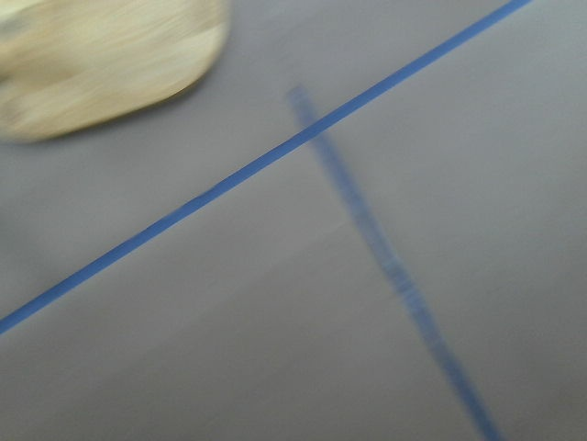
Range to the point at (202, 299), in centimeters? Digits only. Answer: 35.3
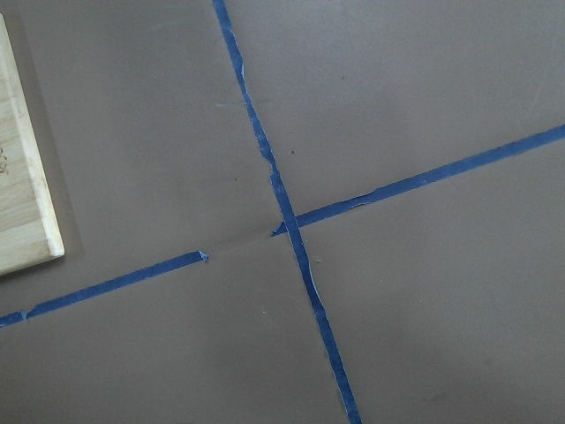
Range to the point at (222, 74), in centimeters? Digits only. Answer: 35.6
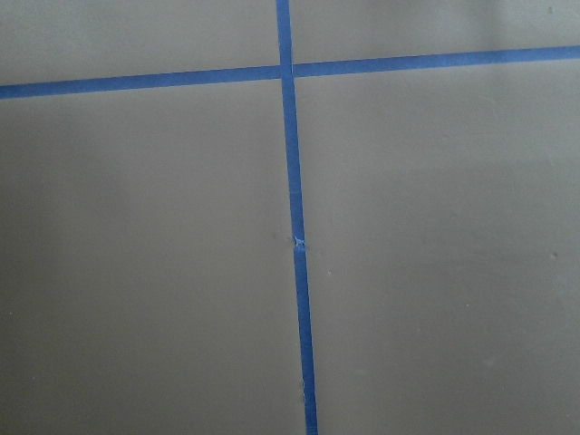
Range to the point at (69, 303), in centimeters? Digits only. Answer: 33.7
